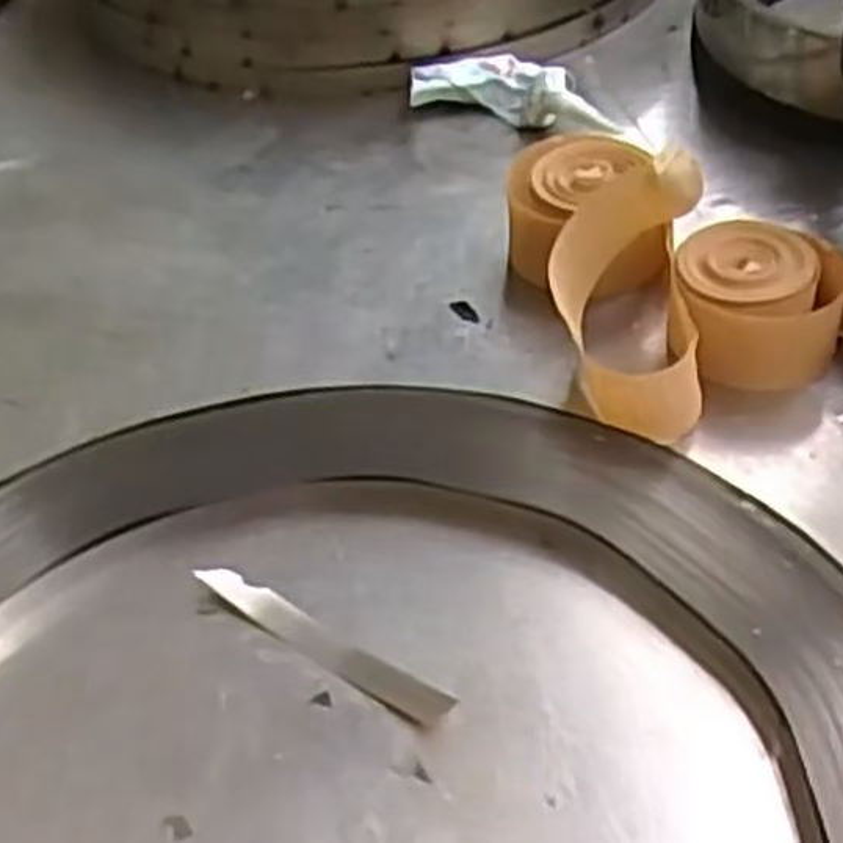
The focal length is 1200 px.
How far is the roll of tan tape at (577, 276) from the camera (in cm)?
38.8
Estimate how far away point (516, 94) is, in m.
0.50
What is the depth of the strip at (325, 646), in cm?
31.9
